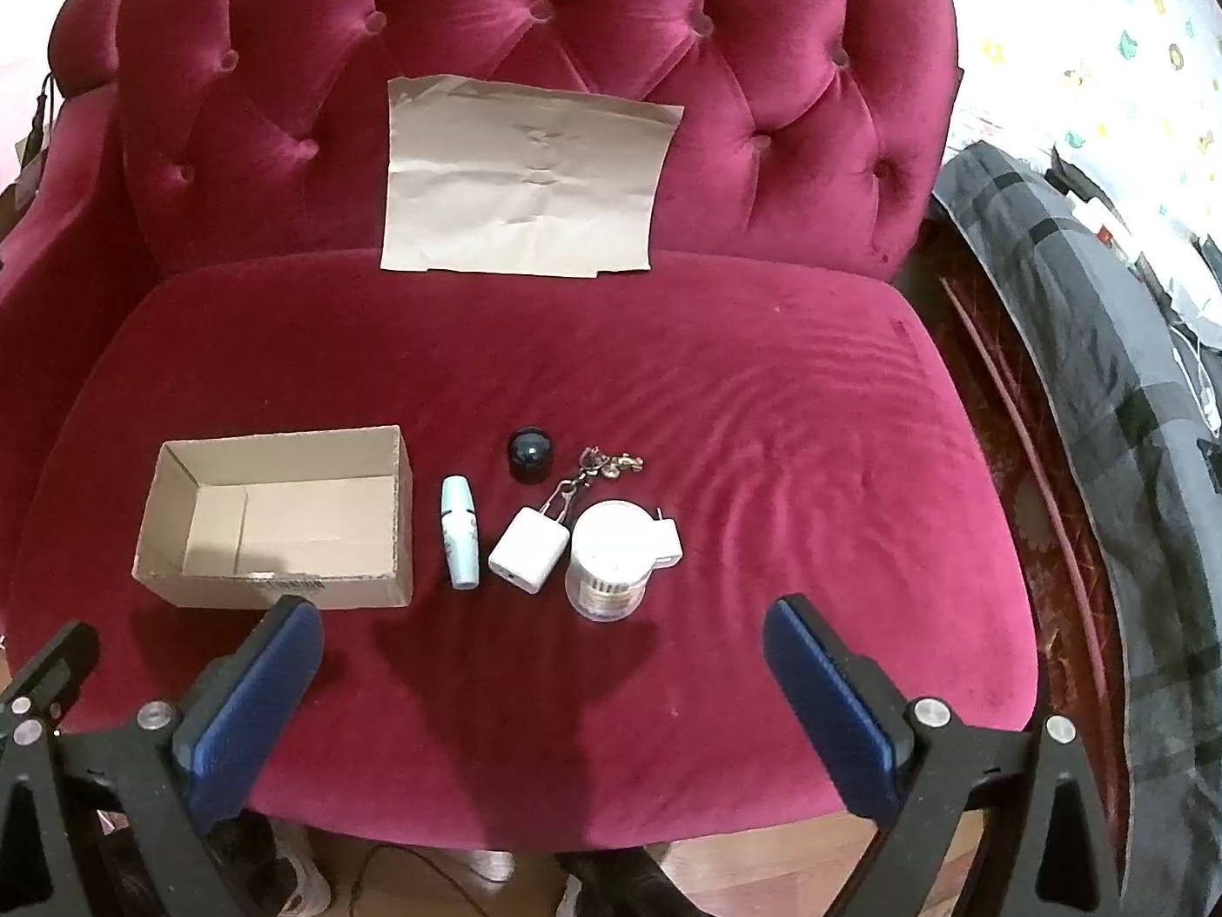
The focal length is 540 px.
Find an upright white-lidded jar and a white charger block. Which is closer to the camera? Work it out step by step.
Upright white-lidded jar: at (609, 558), depth ≈ 32.0 cm
White charger block: at (527, 549), depth ≈ 37.9 cm
Comparison: 32.0 < 37.9
Answer: upright white-lidded jar
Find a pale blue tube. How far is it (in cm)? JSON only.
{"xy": [460, 531], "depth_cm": 38.8}
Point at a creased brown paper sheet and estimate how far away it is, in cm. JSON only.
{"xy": [527, 175], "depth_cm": 54.3}
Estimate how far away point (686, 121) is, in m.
0.503
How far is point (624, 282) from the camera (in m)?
0.568
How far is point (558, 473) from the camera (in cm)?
44.0
